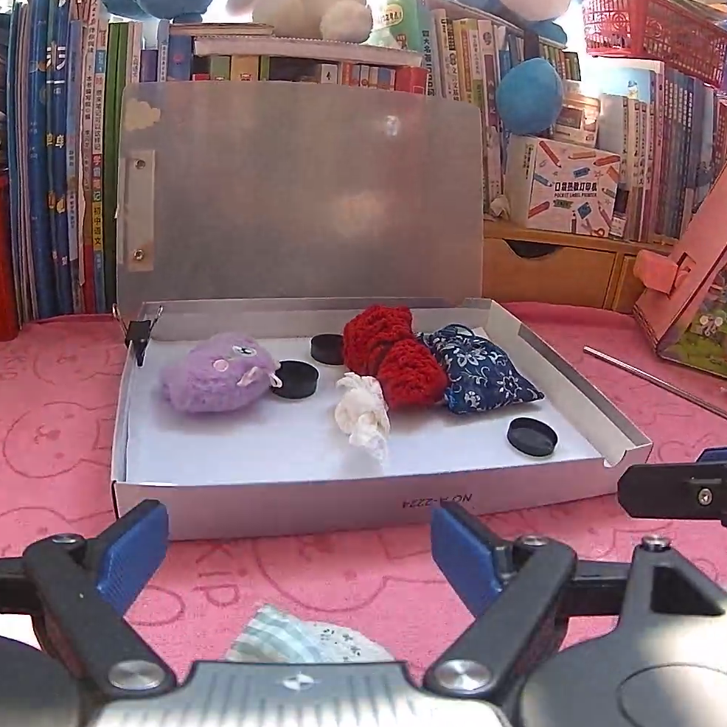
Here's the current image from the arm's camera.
Prompt: From the camera's view, which way should the purple plush be slid if it is meant to get closer to the red knitted scrunchie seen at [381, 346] sideways: right or left?
Response: right

Prompt: If I tell you to grab whichever is farther right in the image, which do you take, the white tissue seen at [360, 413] or the purple plush?
Response: the white tissue

